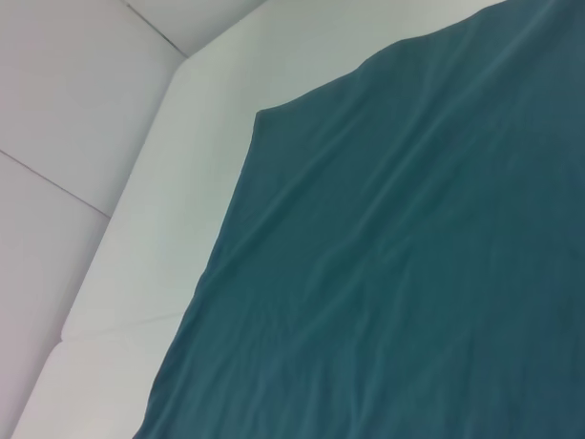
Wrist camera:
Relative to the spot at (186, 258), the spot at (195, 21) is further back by 0.373 meters.
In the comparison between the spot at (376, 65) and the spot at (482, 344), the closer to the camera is the spot at (482, 344).
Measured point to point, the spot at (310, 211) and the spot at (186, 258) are 0.214 meters apart.
